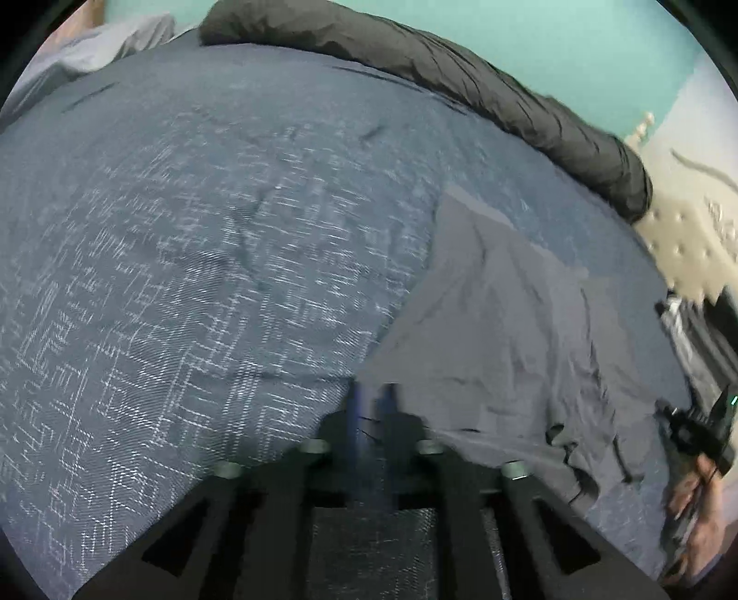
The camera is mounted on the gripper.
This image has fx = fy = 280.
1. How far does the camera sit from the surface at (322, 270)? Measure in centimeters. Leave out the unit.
15.9
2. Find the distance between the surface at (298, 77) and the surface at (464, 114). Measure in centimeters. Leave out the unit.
46.4
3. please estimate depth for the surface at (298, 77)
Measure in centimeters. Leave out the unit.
35.7
